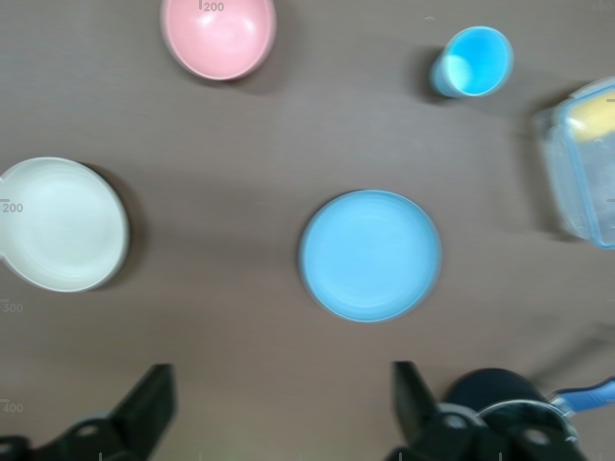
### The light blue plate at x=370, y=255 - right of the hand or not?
yes

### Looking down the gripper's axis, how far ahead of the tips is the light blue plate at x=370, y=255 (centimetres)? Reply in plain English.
About 40.0 cm, forward only.

